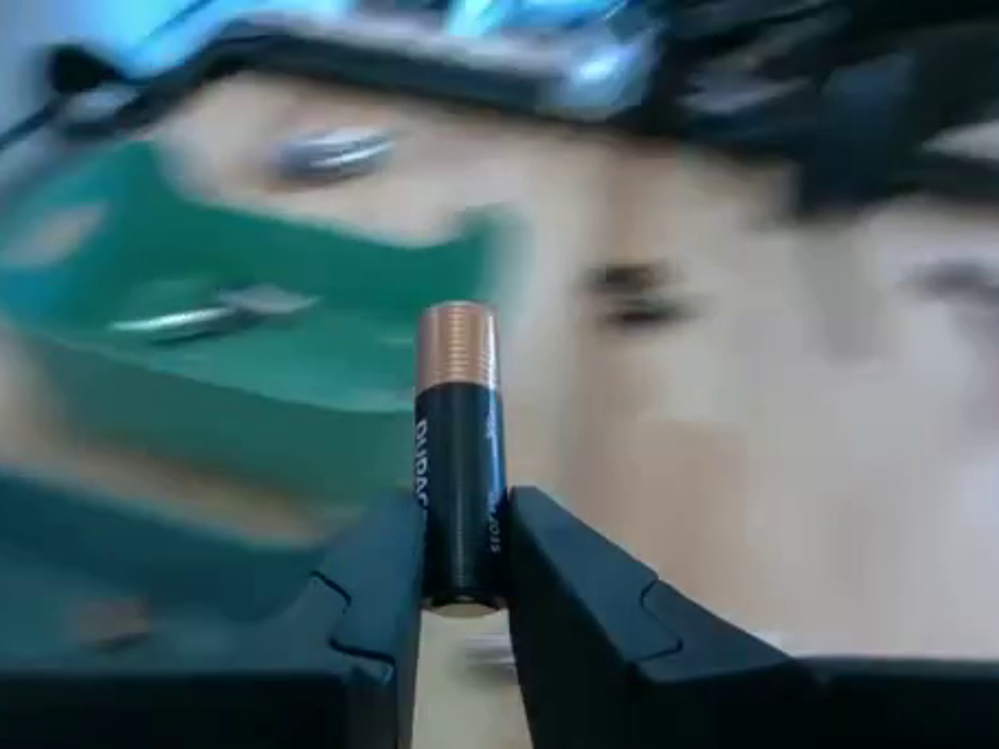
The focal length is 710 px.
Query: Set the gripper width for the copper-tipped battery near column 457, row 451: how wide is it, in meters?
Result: 0.013 m
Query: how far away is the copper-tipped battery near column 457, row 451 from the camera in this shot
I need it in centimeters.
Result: It's roughly 10.0 cm from the lens.
